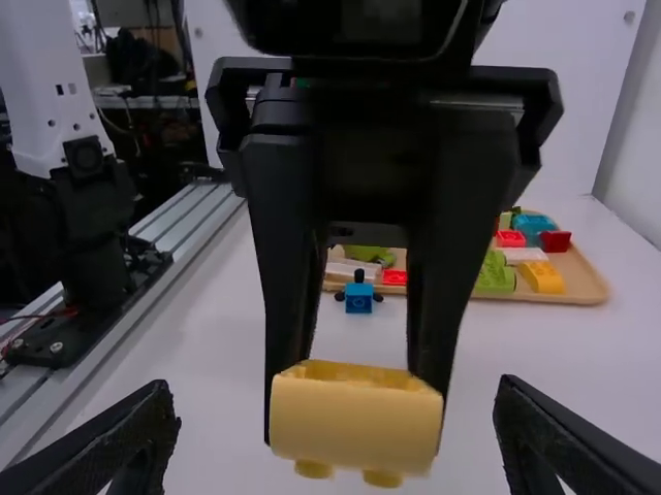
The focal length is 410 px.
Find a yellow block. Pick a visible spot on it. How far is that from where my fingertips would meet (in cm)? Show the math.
Where the fingertips would meet: pixel (334, 400), depth ≈ 9.5 cm
Yellow block: pixel (370, 420), depth ≈ 7.4 cm
Ahead = object depth - fingertip depth = 7.4 - 9.5 = -2.1 cm
Right of the fingertips ≈ 0.6 cm
Down from the fingertips ≈ -0.4 cm
Straight-line distance = √(ahead² + right² + down²) = √((-2.1)² + 0.6² + (-0.4)²) = 2.2 cm
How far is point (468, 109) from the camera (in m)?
0.11
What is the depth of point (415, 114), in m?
0.11
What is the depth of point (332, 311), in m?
0.48
